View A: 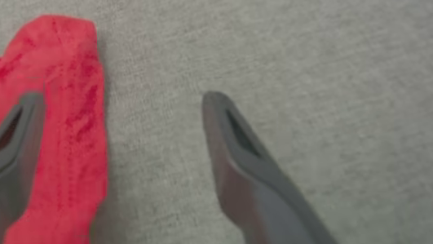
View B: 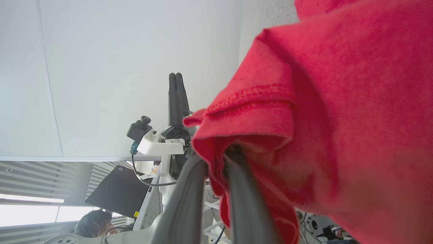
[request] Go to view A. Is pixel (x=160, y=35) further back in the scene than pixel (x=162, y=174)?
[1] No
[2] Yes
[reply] [2] Yes
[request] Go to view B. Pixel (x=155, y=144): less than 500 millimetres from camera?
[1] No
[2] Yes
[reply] [2] Yes
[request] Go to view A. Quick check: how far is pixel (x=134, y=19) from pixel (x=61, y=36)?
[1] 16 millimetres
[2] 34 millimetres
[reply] [2] 34 millimetres
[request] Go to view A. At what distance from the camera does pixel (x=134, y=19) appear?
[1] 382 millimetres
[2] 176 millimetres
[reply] [2] 176 millimetres
